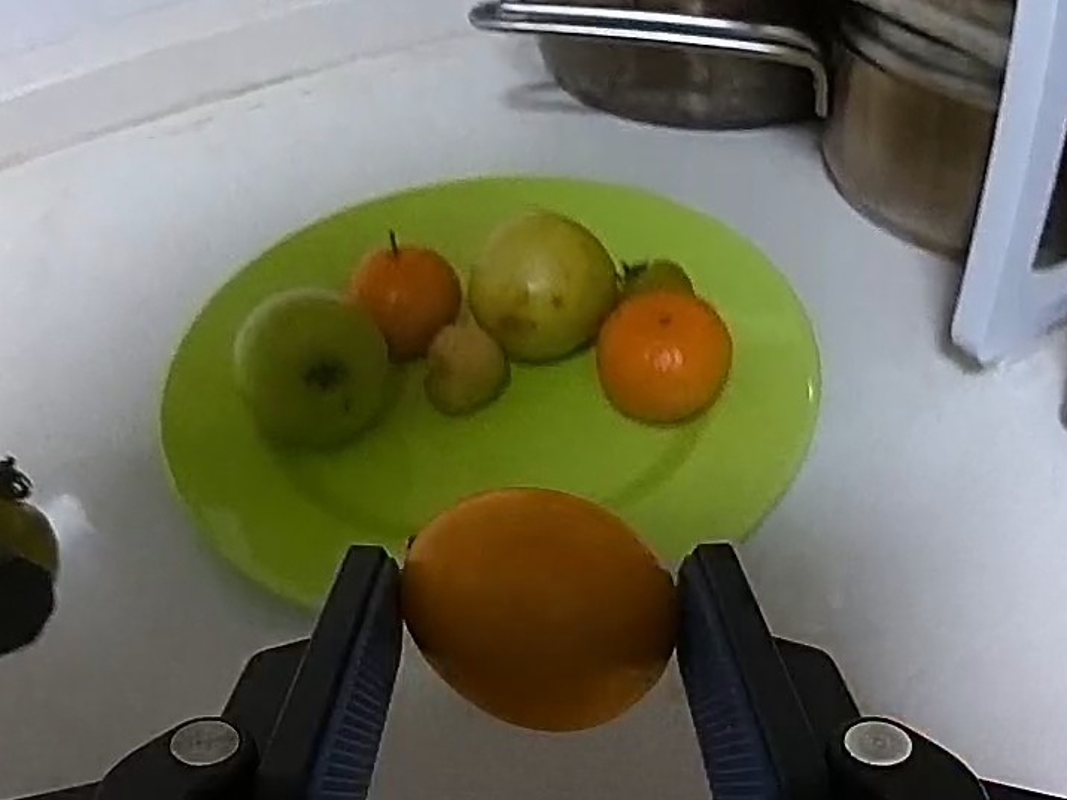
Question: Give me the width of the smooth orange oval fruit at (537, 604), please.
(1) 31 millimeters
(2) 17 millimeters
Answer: 1

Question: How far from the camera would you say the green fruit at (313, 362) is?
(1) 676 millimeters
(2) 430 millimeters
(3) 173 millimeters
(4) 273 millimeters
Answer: 4

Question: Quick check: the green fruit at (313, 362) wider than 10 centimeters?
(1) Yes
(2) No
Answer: 2

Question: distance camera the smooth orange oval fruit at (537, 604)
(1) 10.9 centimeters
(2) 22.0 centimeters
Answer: 1

